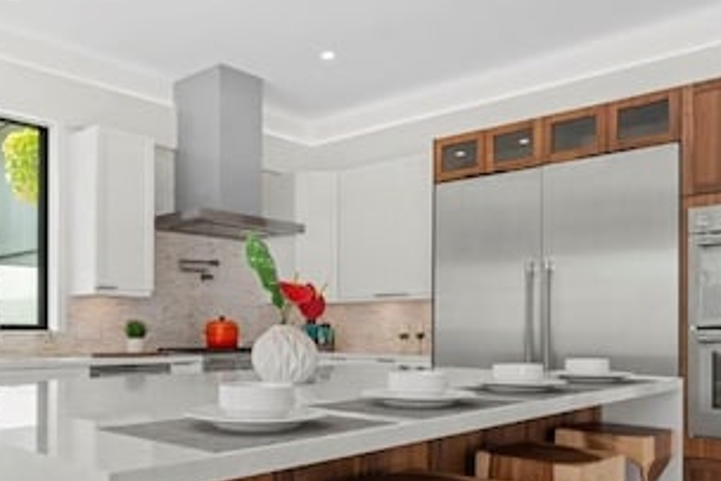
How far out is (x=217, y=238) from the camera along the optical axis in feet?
19.0

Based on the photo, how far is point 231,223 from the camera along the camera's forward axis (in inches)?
208

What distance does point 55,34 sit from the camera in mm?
4614

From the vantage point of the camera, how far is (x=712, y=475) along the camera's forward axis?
398cm

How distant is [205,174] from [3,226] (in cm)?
142

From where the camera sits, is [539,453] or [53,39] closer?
[539,453]

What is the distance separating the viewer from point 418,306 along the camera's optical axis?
6.15 meters

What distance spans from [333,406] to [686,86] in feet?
11.5

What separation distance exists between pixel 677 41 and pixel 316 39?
7.07ft

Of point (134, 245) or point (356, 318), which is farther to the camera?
point (356, 318)

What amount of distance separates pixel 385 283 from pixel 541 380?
3595mm

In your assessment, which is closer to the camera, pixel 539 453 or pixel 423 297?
pixel 539 453

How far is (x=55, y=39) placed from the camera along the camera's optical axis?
469cm

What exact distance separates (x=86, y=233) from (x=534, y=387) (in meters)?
3.42

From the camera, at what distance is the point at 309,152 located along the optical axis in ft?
21.9

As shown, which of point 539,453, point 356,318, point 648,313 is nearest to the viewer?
point 539,453

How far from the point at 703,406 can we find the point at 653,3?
2261 millimetres

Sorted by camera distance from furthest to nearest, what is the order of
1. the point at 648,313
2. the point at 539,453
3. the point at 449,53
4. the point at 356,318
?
the point at 356,318
the point at 449,53
the point at 648,313
the point at 539,453

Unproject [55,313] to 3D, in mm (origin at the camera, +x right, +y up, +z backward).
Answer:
(-1996, -477, -4605)

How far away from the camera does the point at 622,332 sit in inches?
172

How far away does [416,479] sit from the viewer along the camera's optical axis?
1677mm

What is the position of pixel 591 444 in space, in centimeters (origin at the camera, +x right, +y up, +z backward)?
(73, -66, -240)

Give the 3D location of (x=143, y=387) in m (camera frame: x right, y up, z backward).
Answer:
(-0.65, -0.44, -2.10)
